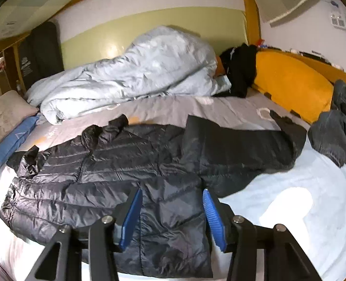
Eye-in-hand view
Query: Distance of the spot at (144, 239) from the lens? Measure in inches.
Result: 6.1 in
Query: Distance of the yellow cushion @ (291, 84) from the lens? Measure in inches.
Result: 16.6 in
Query: Distance of the spot at (126, 91) from the lens? Measure in inches.
Result: 25.8 in
